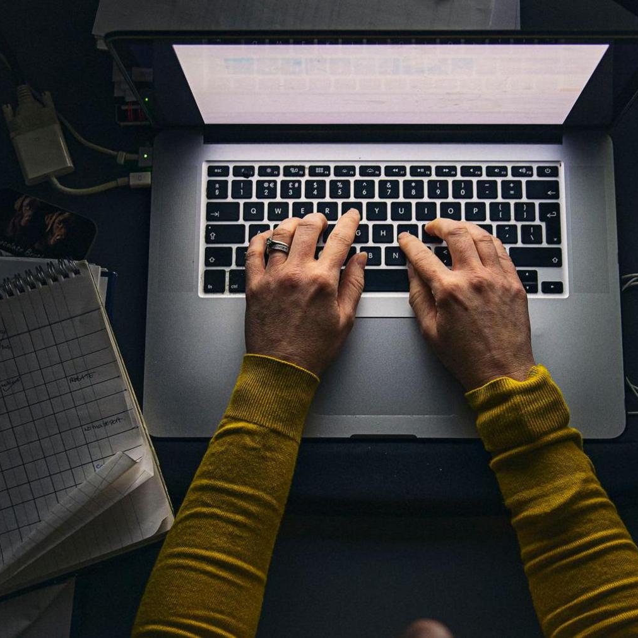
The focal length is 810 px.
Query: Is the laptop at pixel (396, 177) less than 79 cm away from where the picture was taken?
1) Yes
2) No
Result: 1
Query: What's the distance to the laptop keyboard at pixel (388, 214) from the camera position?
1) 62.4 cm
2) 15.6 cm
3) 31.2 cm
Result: 1
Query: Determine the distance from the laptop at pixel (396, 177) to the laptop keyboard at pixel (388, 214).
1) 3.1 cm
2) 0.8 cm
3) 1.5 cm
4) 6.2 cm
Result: 1
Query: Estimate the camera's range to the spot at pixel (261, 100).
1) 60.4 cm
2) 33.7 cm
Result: 1
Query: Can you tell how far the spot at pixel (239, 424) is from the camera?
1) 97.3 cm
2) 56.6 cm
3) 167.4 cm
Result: 2
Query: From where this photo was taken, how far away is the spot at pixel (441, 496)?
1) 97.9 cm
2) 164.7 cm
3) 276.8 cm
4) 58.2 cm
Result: 4
